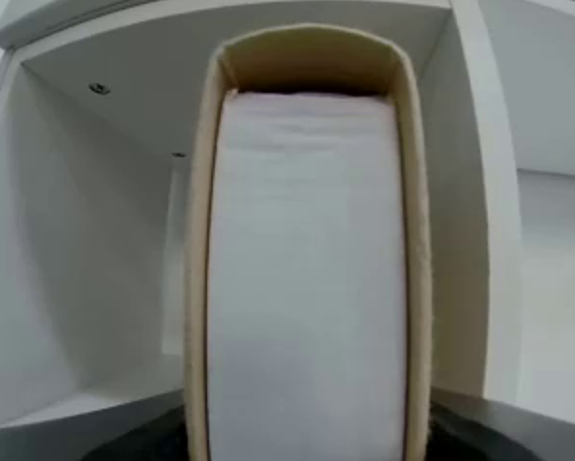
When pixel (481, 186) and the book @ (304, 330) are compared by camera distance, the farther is pixel (481, 186).
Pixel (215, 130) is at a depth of 7.8 cm.
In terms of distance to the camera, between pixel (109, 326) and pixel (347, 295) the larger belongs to pixel (109, 326).
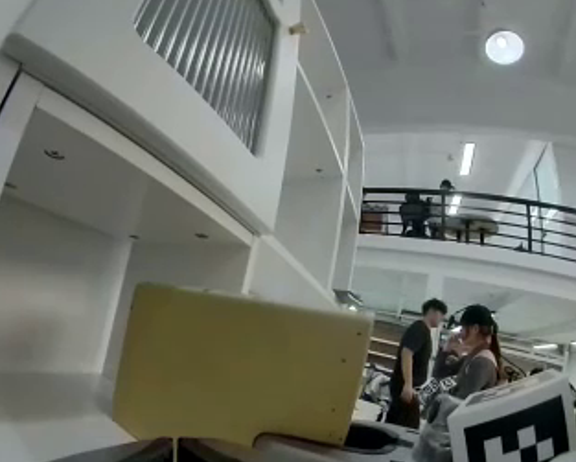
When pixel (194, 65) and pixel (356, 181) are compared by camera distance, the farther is pixel (356, 181).
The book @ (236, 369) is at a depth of 18.0 cm.
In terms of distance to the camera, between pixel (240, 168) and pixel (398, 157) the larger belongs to pixel (398, 157).
